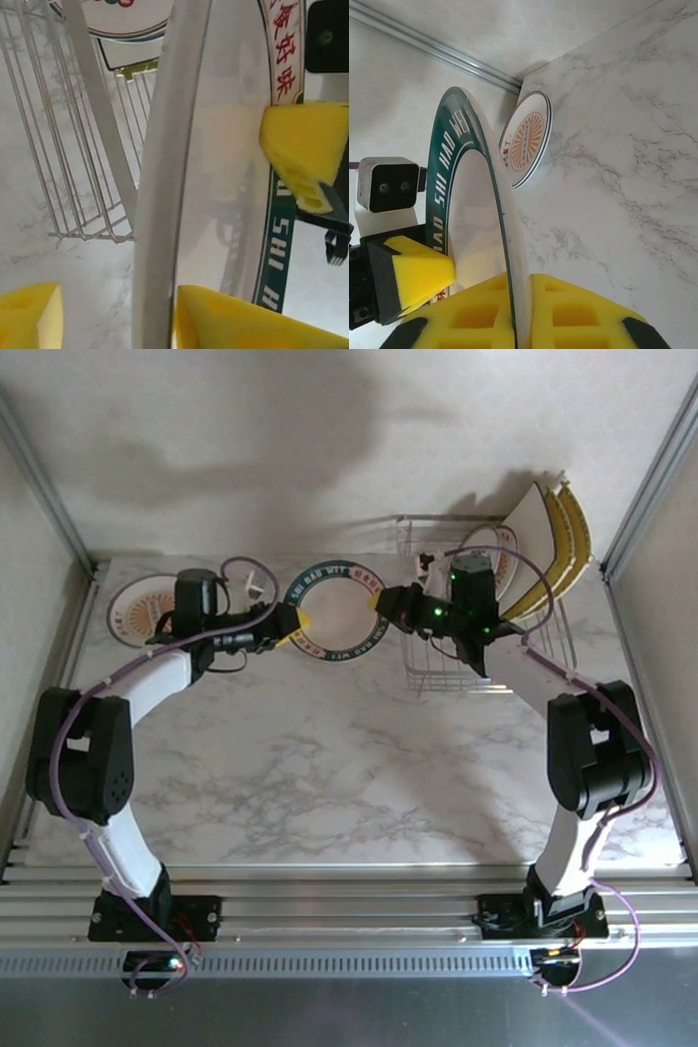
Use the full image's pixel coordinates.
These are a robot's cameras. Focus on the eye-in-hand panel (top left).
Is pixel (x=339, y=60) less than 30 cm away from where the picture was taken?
Yes.

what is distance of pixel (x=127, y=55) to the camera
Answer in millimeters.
449 mm.

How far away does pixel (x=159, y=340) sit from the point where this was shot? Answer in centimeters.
7.0 cm.

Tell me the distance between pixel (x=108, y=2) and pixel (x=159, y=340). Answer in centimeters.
39.7 cm.

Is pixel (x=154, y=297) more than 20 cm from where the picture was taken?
No.

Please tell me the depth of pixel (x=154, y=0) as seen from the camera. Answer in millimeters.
410 mm.

